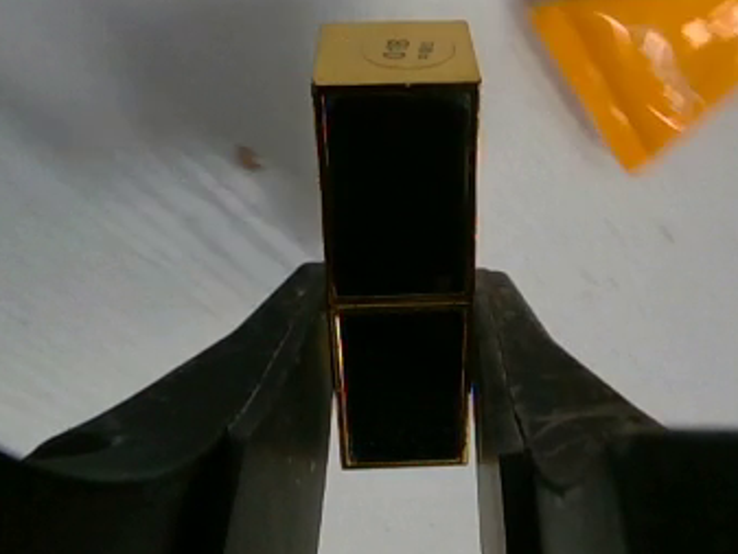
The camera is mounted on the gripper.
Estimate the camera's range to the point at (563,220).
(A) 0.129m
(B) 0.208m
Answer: B
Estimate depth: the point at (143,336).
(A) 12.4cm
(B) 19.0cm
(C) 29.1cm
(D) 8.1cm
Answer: B
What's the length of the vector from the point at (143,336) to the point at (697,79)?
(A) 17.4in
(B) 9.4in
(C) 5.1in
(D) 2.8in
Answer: C
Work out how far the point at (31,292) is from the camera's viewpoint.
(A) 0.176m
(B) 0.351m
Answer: A
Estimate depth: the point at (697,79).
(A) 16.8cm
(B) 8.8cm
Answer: A
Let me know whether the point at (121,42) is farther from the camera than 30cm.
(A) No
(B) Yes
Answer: A
